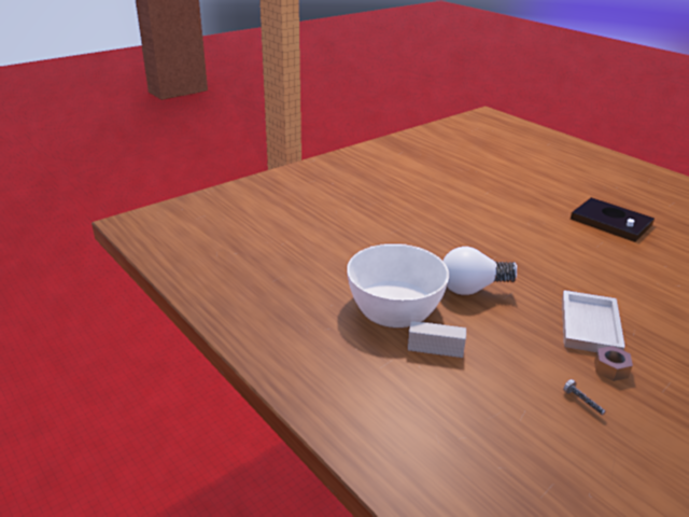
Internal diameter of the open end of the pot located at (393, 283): 11.2 cm
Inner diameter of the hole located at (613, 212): 3.4 cm
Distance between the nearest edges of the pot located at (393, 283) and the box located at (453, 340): 1.0 cm
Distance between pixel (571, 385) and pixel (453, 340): 12.1 cm
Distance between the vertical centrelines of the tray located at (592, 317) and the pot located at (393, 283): 22.1 cm
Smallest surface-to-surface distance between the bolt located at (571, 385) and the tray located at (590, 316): 6.5 cm
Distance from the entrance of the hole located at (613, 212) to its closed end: 0.7 cm
